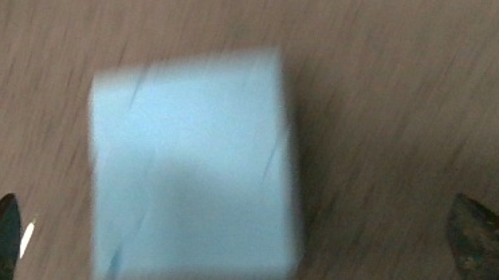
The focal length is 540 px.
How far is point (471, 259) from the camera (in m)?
0.09
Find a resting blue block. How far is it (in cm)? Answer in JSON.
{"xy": [196, 202], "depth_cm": 13.1}
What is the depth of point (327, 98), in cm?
19.3
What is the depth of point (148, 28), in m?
0.22
